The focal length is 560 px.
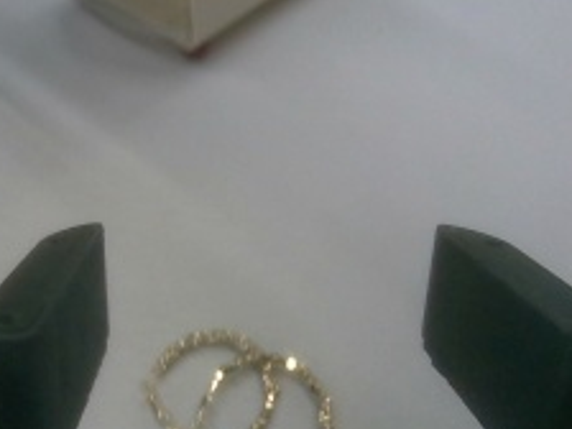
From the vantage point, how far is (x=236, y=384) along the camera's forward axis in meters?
0.188

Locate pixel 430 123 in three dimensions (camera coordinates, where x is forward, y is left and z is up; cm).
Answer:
(27.7, -6.8, 4.3)

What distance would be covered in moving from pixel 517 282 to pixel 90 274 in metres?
0.064

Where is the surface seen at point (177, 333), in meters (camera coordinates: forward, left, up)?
(0.199, 0.040, -0.044)

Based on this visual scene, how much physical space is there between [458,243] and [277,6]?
278 mm

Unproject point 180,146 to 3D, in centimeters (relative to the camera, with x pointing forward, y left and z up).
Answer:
(26.1, 5.1, 3.2)

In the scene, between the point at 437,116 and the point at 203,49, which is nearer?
the point at 437,116

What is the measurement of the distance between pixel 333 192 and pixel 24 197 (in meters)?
0.138

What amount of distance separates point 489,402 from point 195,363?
0.126 m

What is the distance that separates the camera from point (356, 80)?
0.296 m

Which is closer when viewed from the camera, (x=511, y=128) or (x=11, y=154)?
(x=11, y=154)

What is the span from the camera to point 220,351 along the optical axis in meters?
0.196

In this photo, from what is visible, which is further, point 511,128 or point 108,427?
point 511,128

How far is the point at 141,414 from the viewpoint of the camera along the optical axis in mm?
179

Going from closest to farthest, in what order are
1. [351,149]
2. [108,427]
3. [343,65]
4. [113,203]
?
[108,427]
[113,203]
[351,149]
[343,65]

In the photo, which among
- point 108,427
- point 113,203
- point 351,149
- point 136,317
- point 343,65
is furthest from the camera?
point 343,65

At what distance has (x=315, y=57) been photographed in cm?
30.7

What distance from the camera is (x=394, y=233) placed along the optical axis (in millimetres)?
233

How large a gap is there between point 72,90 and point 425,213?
188 millimetres

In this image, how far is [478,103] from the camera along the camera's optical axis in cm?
28.7

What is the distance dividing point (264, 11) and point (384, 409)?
24.2 cm

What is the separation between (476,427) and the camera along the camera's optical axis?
185 millimetres

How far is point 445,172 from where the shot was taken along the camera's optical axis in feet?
0.842
